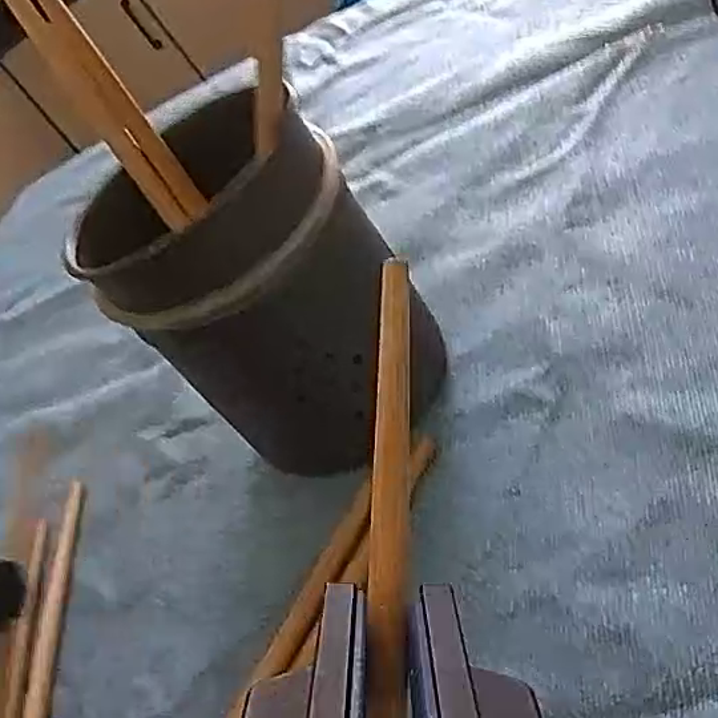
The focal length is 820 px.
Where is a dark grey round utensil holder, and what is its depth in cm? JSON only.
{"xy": [258, 301], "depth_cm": 20.8}
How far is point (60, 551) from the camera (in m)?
0.300
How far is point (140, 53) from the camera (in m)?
1.478
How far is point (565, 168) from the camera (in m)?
0.300
